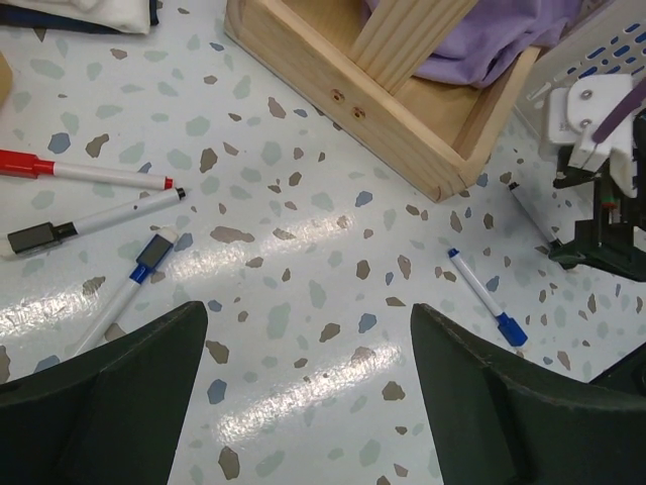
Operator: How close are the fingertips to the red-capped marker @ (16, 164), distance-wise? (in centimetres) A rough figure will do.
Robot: roughly 22 centimetres
